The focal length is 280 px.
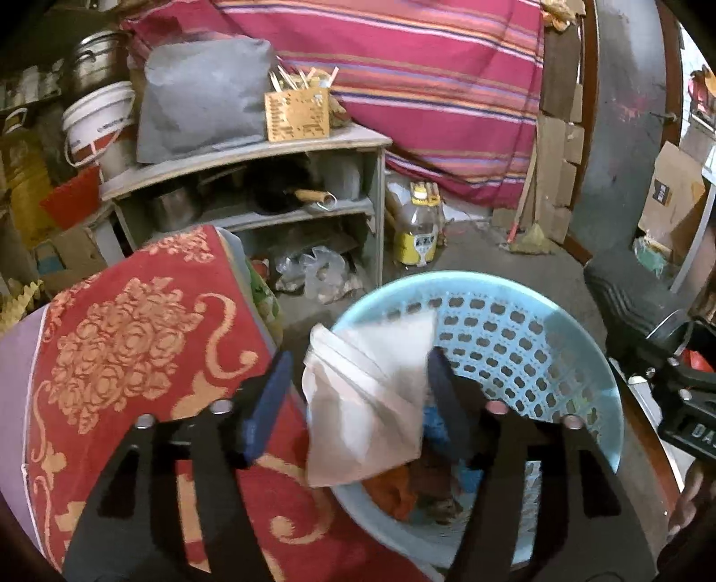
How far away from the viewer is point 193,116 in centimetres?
52.3

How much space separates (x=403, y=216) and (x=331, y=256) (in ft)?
1.073

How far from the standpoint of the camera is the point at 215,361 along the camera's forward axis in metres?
0.195

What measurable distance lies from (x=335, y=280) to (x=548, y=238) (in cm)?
126.9

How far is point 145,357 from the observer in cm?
19.4

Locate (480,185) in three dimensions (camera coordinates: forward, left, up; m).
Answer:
(1.185, -0.592, 0.484)

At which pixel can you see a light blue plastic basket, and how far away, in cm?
(577, 358), 19.4 cm

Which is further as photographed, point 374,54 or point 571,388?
point 374,54

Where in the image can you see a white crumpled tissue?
(367, 403)

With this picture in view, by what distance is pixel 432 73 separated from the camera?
791 millimetres

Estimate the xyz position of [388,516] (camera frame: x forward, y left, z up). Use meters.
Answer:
(0.102, -0.015, -0.116)

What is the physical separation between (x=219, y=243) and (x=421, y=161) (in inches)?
37.58

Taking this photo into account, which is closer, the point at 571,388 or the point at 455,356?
the point at 571,388

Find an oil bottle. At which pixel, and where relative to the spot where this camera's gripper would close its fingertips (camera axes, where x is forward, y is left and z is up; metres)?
[415, 233], offset (0.859, -0.213, 0.225)

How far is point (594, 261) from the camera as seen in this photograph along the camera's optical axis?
0.120 m

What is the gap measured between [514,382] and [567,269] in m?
1.256

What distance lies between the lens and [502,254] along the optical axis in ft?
3.978

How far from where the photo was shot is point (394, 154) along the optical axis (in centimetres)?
103.0

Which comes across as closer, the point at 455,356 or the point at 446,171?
the point at 455,356

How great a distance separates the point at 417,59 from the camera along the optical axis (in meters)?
0.745
